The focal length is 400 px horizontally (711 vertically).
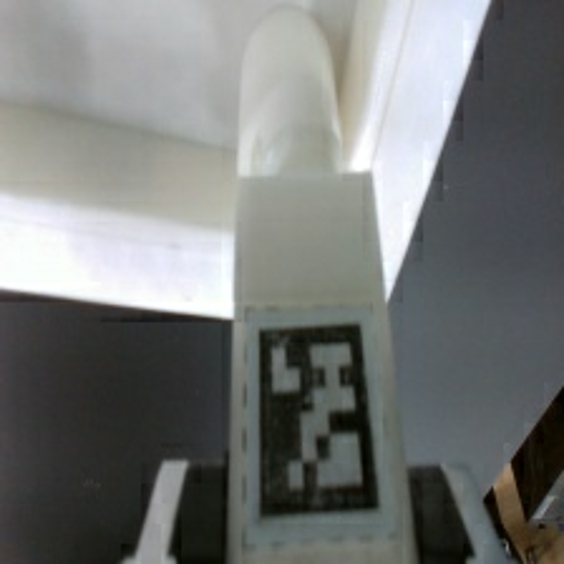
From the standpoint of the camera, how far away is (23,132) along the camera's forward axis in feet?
0.454

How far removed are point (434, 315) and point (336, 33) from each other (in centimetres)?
11.1

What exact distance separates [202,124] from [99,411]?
0.437 ft

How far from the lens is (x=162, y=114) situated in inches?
5.66

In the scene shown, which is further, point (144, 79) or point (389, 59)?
point (144, 79)

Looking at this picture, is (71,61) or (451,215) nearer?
(71,61)

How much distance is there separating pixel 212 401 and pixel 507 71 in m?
0.170

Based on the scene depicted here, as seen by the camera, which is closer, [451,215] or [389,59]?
[389,59]

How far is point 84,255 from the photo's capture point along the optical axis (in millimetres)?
140

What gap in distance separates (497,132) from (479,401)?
0.393 feet

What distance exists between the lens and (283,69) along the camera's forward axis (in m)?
0.104

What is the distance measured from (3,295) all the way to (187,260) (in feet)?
0.330

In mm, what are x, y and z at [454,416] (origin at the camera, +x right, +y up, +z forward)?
(106, -49, 252)

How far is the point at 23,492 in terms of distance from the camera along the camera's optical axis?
261mm

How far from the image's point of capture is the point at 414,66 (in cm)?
11.3

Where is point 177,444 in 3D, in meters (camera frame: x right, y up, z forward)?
(-0.067, -0.058, 0.247)

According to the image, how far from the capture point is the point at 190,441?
24.6 centimetres

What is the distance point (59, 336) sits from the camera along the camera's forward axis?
19.7 centimetres

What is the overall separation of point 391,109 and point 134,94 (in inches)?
3.44

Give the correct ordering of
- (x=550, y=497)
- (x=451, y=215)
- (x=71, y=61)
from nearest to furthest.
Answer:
(x=71, y=61) < (x=451, y=215) < (x=550, y=497)

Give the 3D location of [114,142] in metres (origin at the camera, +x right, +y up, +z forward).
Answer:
(-0.062, 0.027, 0.144)

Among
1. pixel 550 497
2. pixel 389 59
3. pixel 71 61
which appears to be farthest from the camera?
pixel 550 497

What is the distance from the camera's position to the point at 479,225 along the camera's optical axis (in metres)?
0.182
